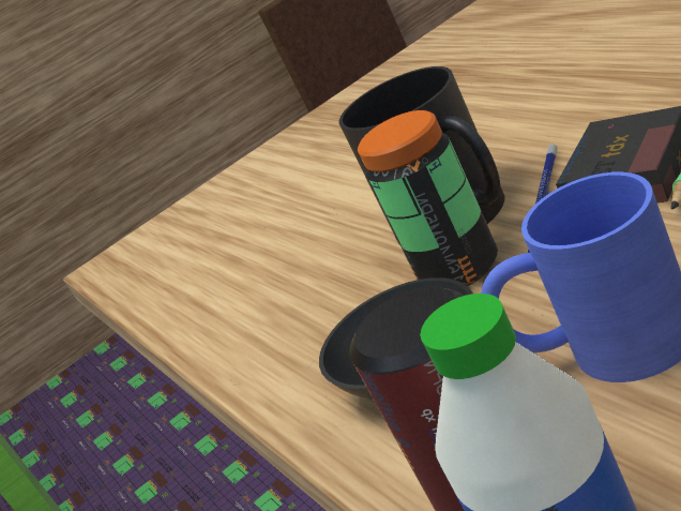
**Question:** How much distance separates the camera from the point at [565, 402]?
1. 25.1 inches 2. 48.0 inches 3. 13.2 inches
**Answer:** 3

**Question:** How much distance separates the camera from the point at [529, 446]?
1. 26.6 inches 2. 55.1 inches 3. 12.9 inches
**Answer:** 3

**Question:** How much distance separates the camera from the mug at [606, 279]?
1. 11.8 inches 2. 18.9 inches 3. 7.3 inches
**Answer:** 2

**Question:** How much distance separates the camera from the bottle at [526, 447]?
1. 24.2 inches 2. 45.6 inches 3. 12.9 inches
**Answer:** 3

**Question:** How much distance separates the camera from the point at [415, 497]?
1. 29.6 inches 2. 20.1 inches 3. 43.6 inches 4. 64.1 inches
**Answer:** 2

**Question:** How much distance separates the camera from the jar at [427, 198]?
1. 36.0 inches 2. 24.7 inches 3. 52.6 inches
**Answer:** 2

